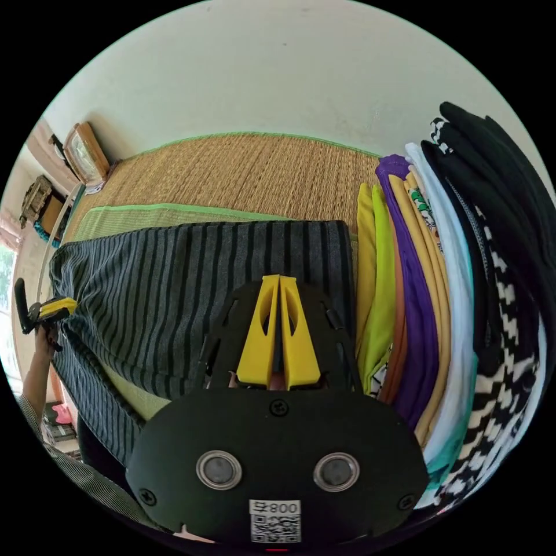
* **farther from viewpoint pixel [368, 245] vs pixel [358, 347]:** Pixel [368, 245]
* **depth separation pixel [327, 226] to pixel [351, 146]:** 0.051 m
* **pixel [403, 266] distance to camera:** 0.128 m
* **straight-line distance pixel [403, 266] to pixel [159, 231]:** 0.356 m
